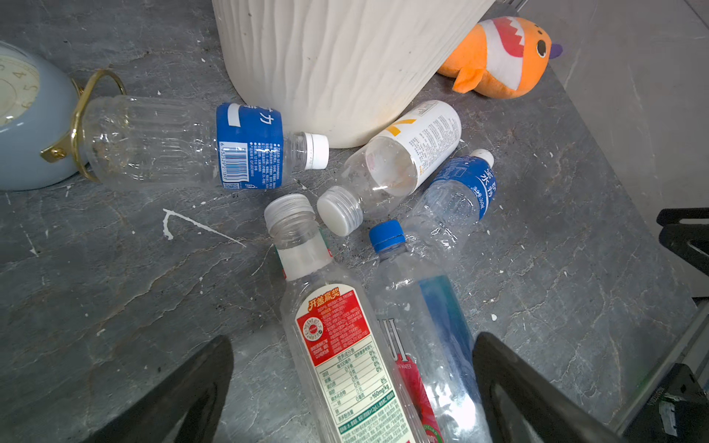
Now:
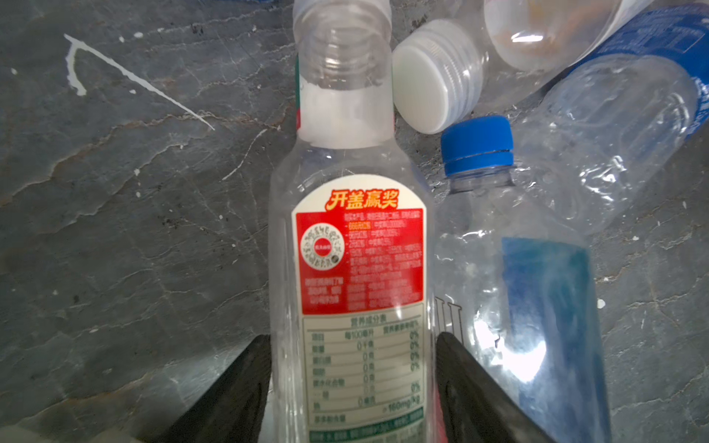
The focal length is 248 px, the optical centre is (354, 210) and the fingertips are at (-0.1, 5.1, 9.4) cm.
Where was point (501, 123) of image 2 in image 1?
[394, 222]
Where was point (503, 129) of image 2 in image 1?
[396, 225]
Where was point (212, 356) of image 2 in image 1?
[249, 398]
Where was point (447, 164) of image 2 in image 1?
[374, 246]
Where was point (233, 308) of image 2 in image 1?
[262, 359]
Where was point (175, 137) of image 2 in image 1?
[223, 254]
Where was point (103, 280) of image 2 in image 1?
[177, 353]
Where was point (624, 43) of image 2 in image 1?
[442, 175]
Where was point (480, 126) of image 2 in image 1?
[385, 225]
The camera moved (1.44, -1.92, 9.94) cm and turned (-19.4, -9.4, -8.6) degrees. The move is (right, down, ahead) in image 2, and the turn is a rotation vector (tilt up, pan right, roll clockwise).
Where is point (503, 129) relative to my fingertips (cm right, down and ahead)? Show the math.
In image 1: (396, 225)
Lens distortion: small
With the camera's turn undone = (396, 225) rotated by (19.4, 9.4, 8.6) degrees = (446, 148)
Shift in x = 446 − 503 = -57 px
Pixels from centre = 446 − 354 = 92 px
Depth = (focal length × move right − pixels from centre × move ahead) ÷ shift = (248 × 1.44 − 92 × 9.94) ÷ (-57) = (357.12 − 914.48) ÷ (-57) = -557.36 ÷ (-57) = 9.8 cm
Right of the camera ≈ 5.9 cm
Down from the camera ≈ -3.0 cm
From the fingertips = (right, down, depth) − fingertips = (5.9, -3.0, 9.8) − (-0.1, 5.1, 9.4) = (6.0, -8.1, 0.4) cm
Between the fingers? no
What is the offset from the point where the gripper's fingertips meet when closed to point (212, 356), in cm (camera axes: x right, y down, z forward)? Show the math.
In image 1: (249, 398)
Lens distortion: small
With the camera's turn undone = (249, 398) rotated by (19.4, 9.4, 8.6) degrees = (291, 273)
Shift in y = 273 − 356 = -83 px
Pixels from centre = 273 − 210 = 63 px
Depth = (focal length × move down − pixels from centre × move ahead) ÷ shift = (248 × (-1.92) − 63 × 9.94) ÷ (-83) = (-476.16 − 626.22) ÷ (-83) = -1102.38 ÷ (-83) = 13.3 cm
Right of the camera ≈ -7.6 cm
Down from the camera ≈ 7.4 cm
From the fingertips = (right, down, depth) − fingertips = (-7.6, 7.4, 13.3) − (-0.1, 5.1, 9.4) = (-7.5, 2.3, 3.9) cm
Between the fingers? no
